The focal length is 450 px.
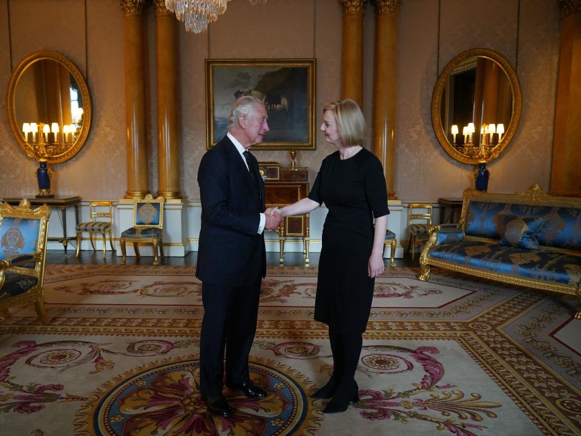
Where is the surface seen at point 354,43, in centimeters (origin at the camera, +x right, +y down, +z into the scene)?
(93, -251, 644)

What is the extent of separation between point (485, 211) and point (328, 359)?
3.20 m

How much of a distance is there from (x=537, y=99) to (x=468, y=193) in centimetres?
240

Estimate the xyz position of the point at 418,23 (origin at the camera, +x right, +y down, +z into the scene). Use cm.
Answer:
(190, -289, 665)

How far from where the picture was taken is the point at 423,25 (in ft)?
21.8

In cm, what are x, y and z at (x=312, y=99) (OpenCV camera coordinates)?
(33, -177, 670)

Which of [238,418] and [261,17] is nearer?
[238,418]

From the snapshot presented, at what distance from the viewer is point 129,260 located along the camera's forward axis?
20.9 feet

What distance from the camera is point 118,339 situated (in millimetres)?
3336

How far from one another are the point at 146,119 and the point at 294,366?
5.10 metres

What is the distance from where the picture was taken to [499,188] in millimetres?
6875

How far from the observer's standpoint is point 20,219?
12.0 feet

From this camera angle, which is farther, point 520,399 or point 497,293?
point 497,293

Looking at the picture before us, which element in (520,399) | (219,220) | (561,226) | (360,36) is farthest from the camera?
(360,36)

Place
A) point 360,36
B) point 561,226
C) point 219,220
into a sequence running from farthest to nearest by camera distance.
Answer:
point 360,36, point 561,226, point 219,220

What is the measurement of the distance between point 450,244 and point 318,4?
407 centimetres

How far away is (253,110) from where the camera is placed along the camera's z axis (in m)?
2.17

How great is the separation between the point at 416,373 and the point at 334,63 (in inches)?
202

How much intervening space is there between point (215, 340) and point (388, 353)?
1383 millimetres

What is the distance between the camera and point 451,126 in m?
6.76

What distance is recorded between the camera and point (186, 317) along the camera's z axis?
383cm

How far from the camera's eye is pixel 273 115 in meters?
6.74

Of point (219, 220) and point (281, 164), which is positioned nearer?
point (219, 220)
